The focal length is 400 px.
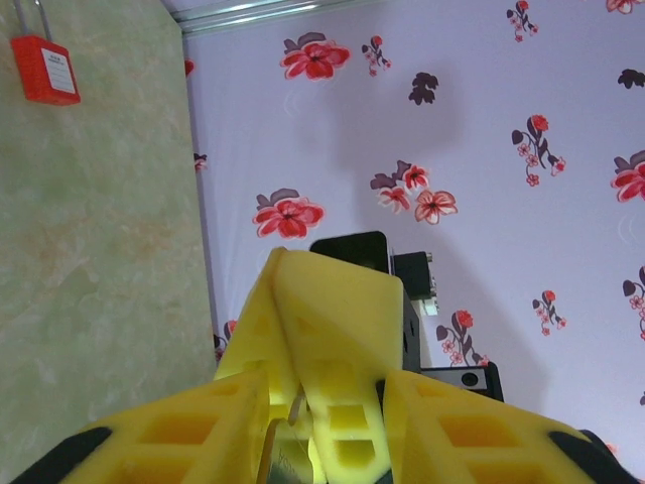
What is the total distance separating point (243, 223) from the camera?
67.4 cm

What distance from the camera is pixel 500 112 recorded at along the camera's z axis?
64.9 centimetres

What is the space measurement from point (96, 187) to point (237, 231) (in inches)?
12.00

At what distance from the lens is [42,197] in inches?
12.29

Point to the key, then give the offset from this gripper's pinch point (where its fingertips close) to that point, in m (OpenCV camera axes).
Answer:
(285, 449), offset (-0.010, 0.021, 0.001)

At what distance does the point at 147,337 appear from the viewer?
43.3 cm

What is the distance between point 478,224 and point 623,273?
0.24 m

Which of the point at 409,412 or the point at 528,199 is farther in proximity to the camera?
the point at 528,199

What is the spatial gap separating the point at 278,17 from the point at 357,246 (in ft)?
2.07

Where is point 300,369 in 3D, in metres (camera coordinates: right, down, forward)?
(-0.005, 0.031, 0.096)

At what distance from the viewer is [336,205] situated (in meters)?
0.66

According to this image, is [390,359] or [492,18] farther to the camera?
[492,18]

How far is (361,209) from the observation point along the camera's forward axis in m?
0.66

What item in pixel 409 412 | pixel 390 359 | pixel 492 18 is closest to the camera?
pixel 409 412

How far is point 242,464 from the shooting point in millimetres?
69

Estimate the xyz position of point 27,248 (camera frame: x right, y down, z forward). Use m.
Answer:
(-0.219, 0.005, 0.291)

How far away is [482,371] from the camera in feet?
0.51

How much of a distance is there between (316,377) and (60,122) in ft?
1.20
